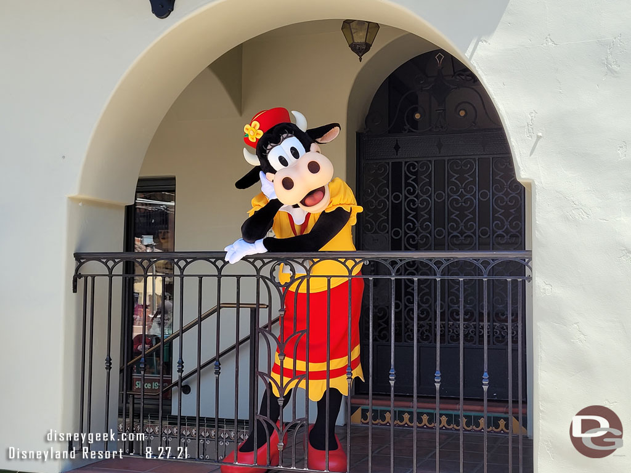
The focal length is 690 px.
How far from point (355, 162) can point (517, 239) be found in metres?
1.65

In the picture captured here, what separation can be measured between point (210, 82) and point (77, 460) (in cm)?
364

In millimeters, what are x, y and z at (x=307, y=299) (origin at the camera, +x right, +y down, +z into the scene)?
(-46, 376, 4082)

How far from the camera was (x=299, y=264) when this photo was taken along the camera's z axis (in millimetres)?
4172

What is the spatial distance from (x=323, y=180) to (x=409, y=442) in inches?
96.5

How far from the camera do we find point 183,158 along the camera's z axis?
6.98m

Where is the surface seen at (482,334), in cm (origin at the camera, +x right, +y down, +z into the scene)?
(151, 89, 623)

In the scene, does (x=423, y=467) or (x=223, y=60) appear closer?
(x=423, y=467)

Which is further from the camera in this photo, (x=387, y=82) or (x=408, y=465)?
(x=387, y=82)

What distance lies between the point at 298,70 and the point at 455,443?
143 inches

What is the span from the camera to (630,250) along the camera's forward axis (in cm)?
346

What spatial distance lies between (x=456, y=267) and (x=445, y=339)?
68cm

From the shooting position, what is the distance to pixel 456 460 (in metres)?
4.87

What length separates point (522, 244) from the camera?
604 cm

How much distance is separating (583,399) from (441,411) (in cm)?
257

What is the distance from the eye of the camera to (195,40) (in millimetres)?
4488

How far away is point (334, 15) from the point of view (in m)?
4.41

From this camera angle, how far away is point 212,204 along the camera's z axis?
6.81 m

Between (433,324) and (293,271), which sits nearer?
(293,271)

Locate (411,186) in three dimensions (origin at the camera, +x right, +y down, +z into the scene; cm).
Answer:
(89, -47, 638)

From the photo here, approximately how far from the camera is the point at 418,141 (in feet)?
20.9

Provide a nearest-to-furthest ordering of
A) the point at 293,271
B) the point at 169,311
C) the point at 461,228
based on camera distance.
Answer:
the point at 293,271 < the point at 461,228 < the point at 169,311

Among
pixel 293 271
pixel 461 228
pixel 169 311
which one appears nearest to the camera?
pixel 293 271
